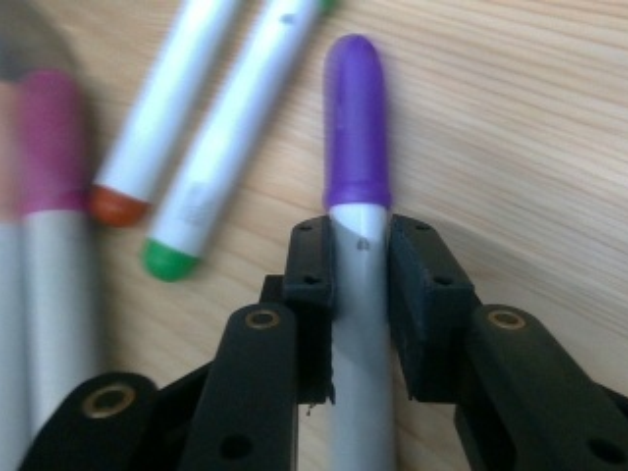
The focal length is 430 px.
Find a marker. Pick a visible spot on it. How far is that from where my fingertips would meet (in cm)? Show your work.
Where the fingertips would meet: pixel (351, 260), depth ≈ 11.2 cm
Marker: pixel (140, 154), depth ≈ 11.9 cm
Ahead = object depth - fingertip depth = 11.9 - 11.2 = 0.7 cm
Right of the fingertips ≈ -5.8 cm
Down from the fingertips ≈ -2.9 cm
Total distance = √(ahead² + right² + down²) = √(0.7² + (-5.8)² + (-2.9)²) = 6.5 cm
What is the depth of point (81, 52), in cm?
14.8
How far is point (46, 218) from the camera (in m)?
0.116
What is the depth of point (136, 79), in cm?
14.1
